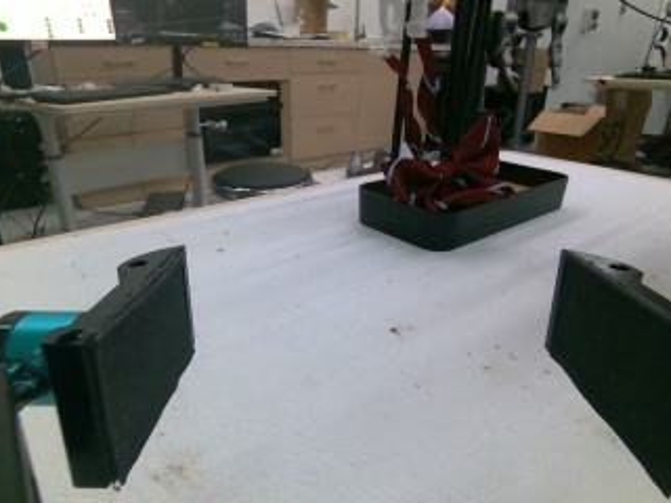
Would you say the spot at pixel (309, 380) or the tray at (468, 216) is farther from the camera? The tray at (468, 216)
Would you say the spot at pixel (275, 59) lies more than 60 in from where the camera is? Yes
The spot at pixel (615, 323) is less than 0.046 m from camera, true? No
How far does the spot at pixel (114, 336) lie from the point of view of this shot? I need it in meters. 0.068 m
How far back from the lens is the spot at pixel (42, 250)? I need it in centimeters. 31.8 cm
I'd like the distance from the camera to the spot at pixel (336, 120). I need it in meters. 3.126 m
